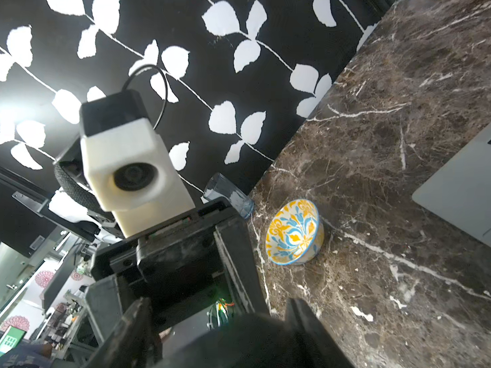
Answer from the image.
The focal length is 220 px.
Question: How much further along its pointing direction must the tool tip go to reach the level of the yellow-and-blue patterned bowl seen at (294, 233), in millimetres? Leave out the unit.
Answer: 279

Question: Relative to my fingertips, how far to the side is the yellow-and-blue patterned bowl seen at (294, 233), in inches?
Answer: right by 5.9

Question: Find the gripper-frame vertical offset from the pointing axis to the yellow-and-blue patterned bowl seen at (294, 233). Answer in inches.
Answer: down by 7.4

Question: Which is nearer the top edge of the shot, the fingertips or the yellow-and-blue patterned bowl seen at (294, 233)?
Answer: the yellow-and-blue patterned bowl seen at (294, 233)

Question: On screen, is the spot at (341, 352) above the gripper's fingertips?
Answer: no

